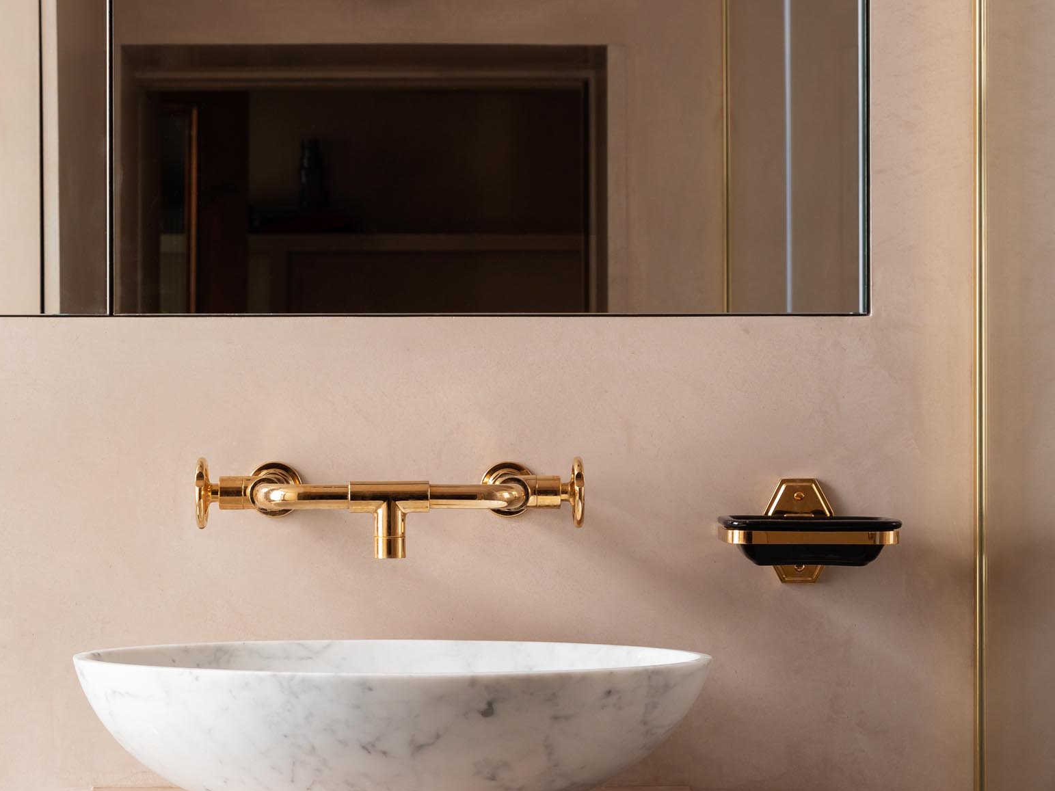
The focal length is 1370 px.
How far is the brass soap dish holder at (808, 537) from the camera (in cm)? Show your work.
Edge pixels: (717, 532), (900, 523)
Actual span ≈ 15.8 cm
Span in pixels = sqrt((900 - 717)^2 + (532 - 523)^2) = 183 px
Depth = focal length * actual span / span in pixels = 1370 * 15.8 / 183 = 118.3 cm
